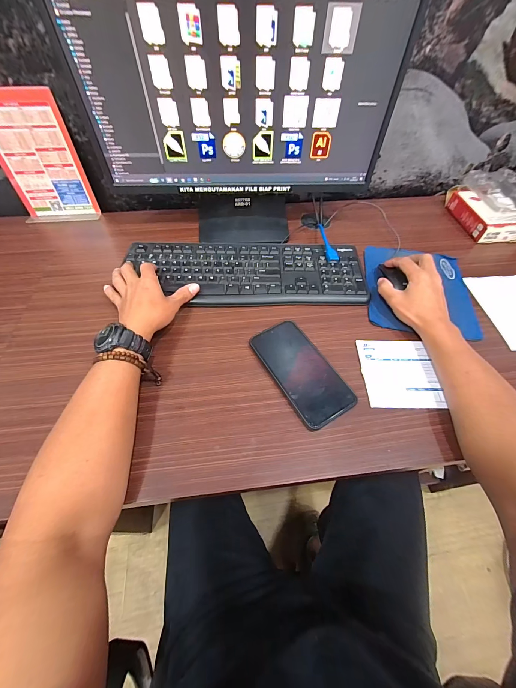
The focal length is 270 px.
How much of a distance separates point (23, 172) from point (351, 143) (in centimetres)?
64.7

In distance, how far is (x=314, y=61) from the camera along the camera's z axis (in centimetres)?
39.6

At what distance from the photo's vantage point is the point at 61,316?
44.2cm

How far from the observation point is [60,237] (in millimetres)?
580

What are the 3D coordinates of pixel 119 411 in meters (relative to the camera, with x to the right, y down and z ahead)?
(-0.154, 0.075, 0.300)

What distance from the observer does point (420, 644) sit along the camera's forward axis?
40.3 cm

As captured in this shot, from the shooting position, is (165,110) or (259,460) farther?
(165,110)

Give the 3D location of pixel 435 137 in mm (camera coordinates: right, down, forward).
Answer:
(396, -462, 604)

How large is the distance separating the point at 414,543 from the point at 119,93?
0.880m

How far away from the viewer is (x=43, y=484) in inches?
9.47

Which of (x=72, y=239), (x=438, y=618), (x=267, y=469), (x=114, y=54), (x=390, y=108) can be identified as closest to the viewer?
(x=267, y=469)

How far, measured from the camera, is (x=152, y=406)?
0.357 m

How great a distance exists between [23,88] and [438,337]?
2.593 feet

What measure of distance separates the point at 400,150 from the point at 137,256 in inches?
24.76

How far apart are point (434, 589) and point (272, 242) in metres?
1.196

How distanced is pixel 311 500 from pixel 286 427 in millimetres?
797

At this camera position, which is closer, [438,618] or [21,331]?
[21,331]

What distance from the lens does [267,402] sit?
366mm

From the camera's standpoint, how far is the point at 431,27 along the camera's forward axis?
1.527 ft

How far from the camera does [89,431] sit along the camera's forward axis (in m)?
0.274

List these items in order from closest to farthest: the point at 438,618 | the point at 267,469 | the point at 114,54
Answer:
the point at 267,469 → the point at 114,54 → the point at 438,618

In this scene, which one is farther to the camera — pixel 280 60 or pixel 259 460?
pixel 280 60

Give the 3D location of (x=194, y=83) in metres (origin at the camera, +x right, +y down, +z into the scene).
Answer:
(-0.095, -0.392, 0.407)
